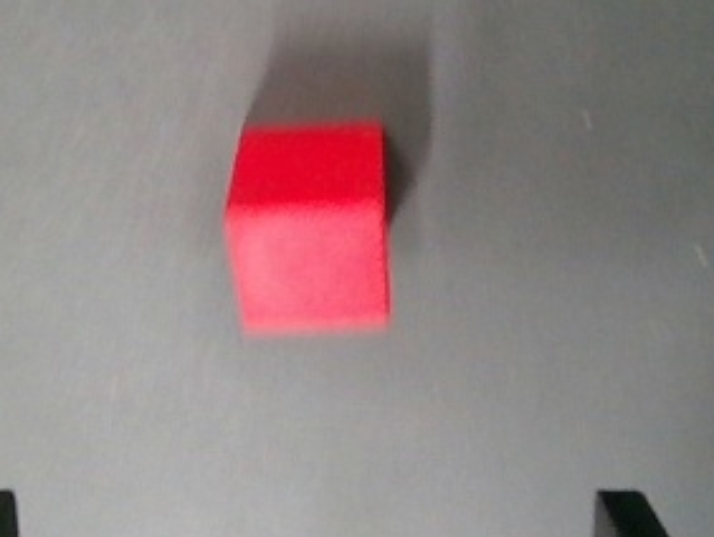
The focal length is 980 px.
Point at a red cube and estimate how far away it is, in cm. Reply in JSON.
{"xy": [307, 201], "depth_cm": 21.1}
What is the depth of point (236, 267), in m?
0.215
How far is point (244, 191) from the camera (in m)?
0.216
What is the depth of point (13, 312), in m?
0.278
